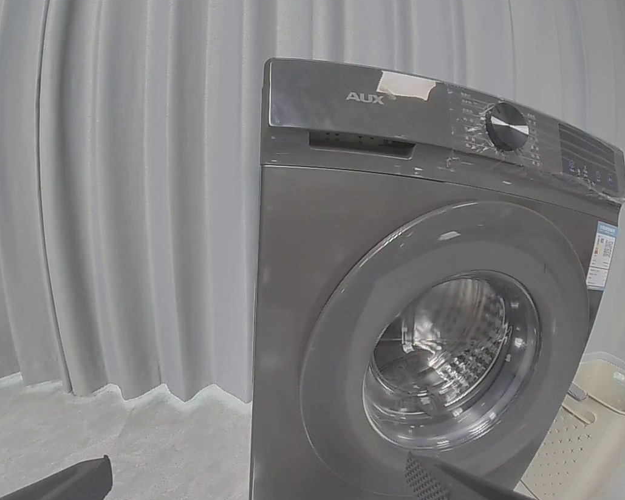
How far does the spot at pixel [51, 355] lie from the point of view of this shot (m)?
Roughly 0.821m.
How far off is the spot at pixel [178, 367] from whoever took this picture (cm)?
Somewhere near 90.0cm.
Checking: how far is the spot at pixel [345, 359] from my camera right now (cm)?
It's 37.7cm away.
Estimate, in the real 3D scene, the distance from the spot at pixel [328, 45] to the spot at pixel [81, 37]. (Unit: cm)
Just about 69.8cm.
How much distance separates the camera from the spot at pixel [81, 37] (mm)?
Maybe 677mm.
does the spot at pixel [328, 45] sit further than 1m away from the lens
no
